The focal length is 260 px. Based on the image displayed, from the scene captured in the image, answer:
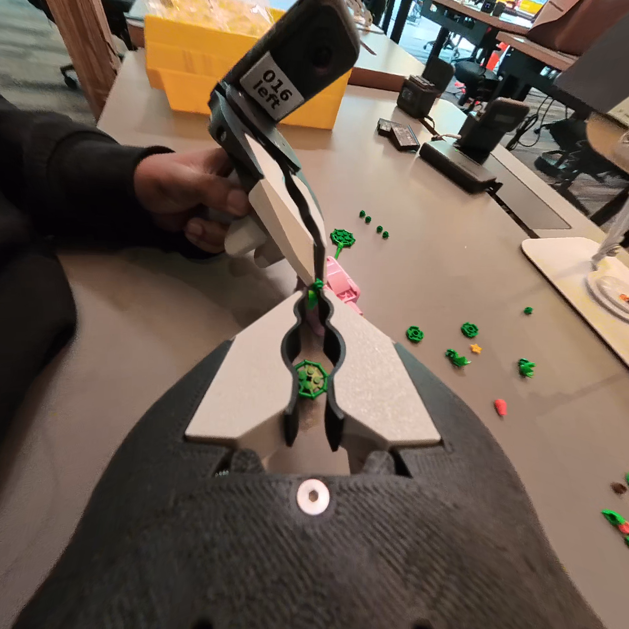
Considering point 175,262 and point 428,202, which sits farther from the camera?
point 428,202

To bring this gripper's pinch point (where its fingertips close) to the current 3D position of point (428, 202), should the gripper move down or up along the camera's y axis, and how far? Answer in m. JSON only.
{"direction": "up", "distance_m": 0.152}

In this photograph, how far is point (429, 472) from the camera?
5.7cm

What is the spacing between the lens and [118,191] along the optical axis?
20.2cm

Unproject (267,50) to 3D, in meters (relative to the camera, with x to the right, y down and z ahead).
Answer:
(-0.031, -0.174, 0.173)

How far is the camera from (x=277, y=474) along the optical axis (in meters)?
0.168

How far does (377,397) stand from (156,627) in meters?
0.058

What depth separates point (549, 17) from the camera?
1.477 meters

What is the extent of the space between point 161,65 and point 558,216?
653 millimetres

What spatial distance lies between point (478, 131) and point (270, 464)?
2.168 ft

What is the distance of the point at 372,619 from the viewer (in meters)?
0.037

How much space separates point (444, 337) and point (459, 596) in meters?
0.242

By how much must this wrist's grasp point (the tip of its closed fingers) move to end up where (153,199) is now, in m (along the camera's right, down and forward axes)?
(-0.121, -0.072, 0.045)

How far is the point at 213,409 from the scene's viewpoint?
71mm

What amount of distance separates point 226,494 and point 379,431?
0.036 m

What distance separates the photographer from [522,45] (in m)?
1.488

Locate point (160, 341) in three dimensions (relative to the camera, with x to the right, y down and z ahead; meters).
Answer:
(-0.118, 0.021, 0.202)

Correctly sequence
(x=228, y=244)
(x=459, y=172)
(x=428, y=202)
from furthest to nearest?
(x=459, y=172) → (x=428, y=202) → (x=228, y=244)

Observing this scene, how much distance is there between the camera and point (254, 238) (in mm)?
168

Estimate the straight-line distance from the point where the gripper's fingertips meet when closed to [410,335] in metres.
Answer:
0.132

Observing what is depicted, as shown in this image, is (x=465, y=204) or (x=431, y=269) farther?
(x=465, y=204)

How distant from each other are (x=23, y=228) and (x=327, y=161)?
0.363 metres

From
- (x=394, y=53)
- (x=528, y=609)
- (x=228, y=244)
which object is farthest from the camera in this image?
(x=394, y=53)

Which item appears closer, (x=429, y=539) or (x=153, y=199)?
(x=429, y=539)

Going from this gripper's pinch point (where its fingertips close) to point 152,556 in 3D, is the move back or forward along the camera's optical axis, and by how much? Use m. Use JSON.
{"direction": "back", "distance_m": 0.110}

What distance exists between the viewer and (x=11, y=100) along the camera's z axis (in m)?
1.585

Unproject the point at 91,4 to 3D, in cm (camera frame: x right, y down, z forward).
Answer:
(-97.6, -135.4, 115.4)
